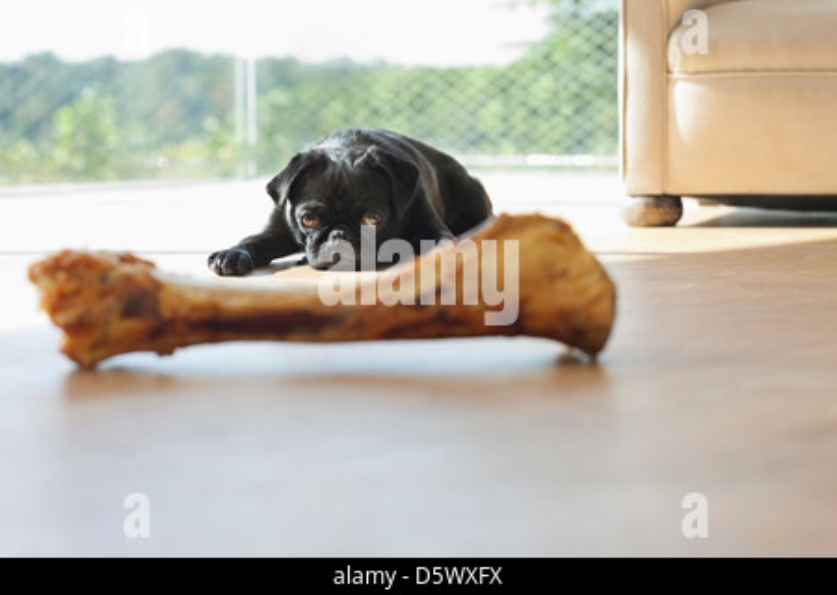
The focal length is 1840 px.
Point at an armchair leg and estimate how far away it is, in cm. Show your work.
Location: (653, 211)
Opposite edges: (622, 214), (681, 209)
Size in the image = sqrt((681 - 622)^2 + (214 - 209)^2) = 59 px
True size ≈ 8.4 cm
Depth = focal length * true size / size in the image = 1840 * 8.4 / 59 = 262.0 cm
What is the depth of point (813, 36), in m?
2.492
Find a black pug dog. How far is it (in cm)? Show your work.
Location: (361, 201)
Opposite edges: (209, 257), (469, 175)
Size in the image = sqrt((469 - 209)^2 + (257 - 175)^2) = 273 px
True size ≈ 31.0 cm
Depth = focal length * true size / size in the image = 1840 * 31.0 / 273 = 208.9 cm
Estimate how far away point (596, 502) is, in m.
1.165
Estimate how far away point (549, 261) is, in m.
1.391
